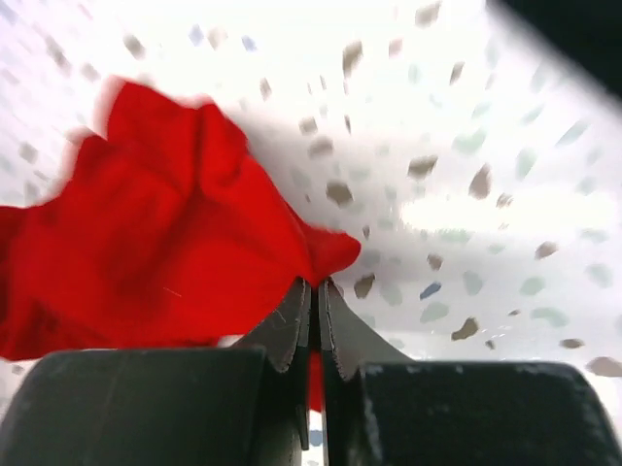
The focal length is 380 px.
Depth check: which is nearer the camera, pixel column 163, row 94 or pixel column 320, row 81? Pixel column 163, row 94 and pixel column 320, row 81 differ in depth, and the closer of them is pixel column 320, row 81.
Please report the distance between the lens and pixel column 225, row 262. The estimated depth of pixel column 225, row 262 from the camera is 322 millimeters.
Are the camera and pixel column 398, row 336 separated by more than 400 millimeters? no
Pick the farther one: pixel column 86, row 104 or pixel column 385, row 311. Given pixel column 86, row 104 and pixel column 385, row 311, the farther one from the lens is pixel column 86, row 104.
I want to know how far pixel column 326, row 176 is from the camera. Pixel column 326, row 176 has a depth from the camera of 288 millimeters.
